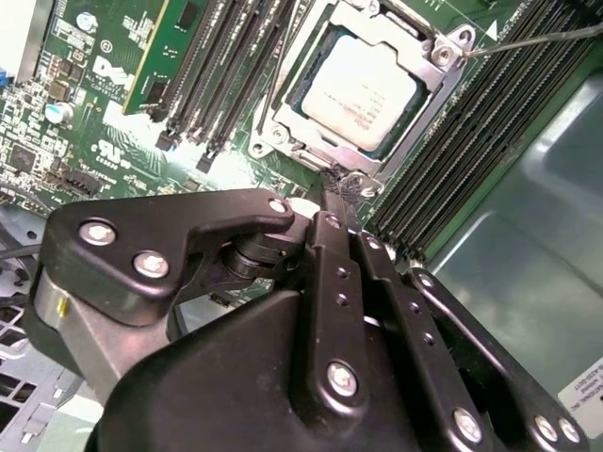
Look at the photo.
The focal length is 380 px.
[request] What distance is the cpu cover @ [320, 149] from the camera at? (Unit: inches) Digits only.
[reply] 7.2
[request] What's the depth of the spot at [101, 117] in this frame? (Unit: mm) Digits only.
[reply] 183
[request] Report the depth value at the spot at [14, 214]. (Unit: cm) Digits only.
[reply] 21.6
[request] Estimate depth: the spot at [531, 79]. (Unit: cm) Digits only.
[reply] 17.5
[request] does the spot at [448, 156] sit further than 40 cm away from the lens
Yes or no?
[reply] No.
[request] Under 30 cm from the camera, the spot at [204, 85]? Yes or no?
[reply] Yes.
